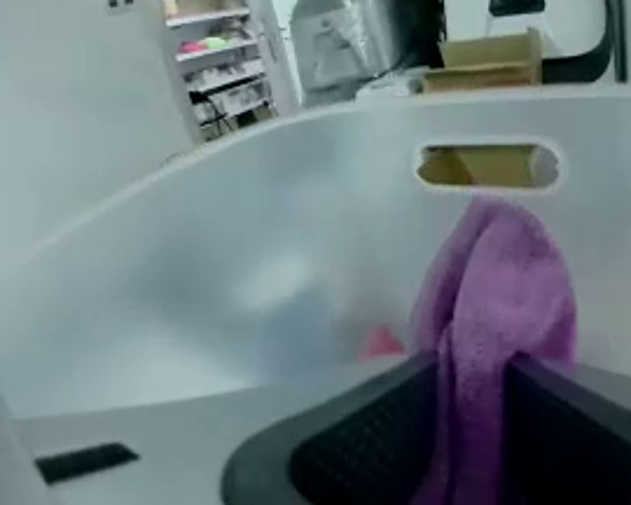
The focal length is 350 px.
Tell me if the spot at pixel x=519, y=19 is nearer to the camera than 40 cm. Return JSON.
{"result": false}
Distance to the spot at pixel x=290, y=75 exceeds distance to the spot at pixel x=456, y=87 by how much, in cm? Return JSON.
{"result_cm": 156.2}
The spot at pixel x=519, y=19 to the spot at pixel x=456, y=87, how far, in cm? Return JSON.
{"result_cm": 29.9}
